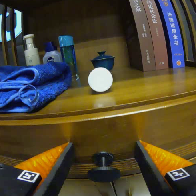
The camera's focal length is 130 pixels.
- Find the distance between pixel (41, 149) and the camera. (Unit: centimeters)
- Estimated at 14.2 cm.
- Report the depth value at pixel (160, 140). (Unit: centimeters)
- 13.2 cm or so.
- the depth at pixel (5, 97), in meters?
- Roughly 0.151 m from the viewpoint.
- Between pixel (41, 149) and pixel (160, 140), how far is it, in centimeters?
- Looks like 14.4 cm.
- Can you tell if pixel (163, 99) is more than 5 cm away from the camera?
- yes
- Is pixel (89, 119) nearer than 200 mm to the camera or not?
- yes
